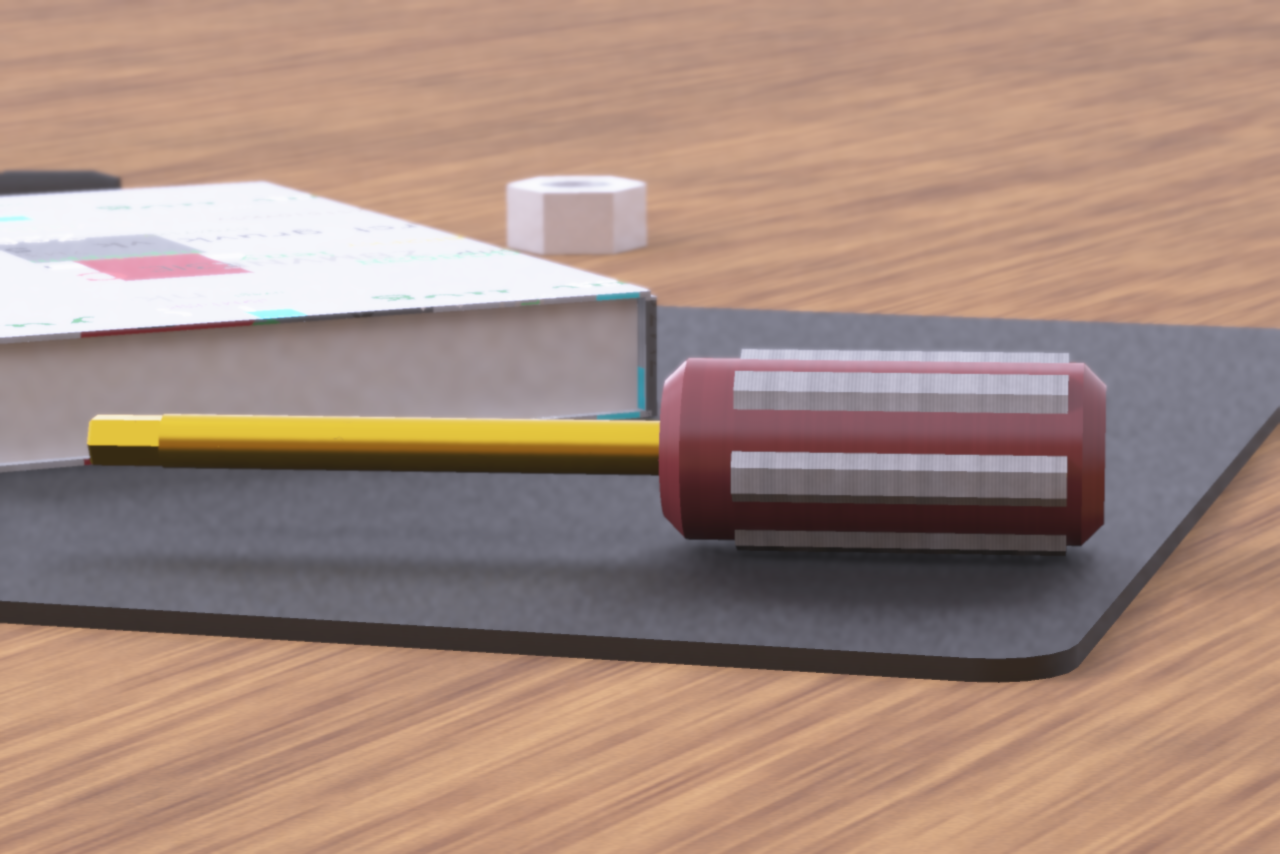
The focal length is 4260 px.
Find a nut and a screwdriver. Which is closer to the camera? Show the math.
Nut: at (576, 216), depth ≈ 89.5 cm
Screwdriver: at (751, 449), depth ≈ 56.1 cm
Comparison: 56.1 < 89.5
Closer to the camera: screwdriver
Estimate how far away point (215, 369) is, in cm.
64.7
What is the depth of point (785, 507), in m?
0.564
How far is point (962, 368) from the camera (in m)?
0.566
